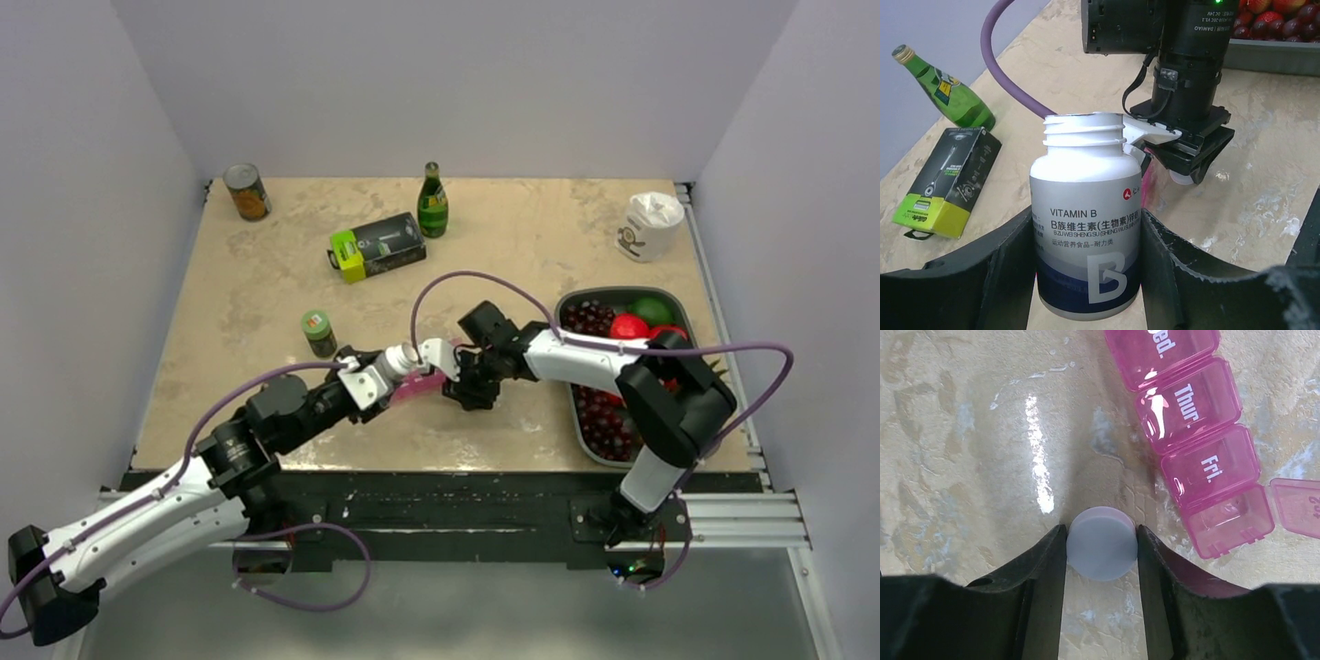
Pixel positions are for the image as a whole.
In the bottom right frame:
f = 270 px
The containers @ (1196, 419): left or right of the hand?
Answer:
I'd say right.
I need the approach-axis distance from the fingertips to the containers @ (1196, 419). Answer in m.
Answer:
0.014m along the approach axis.
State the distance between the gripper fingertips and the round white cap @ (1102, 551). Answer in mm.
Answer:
My estimate: 14mm.
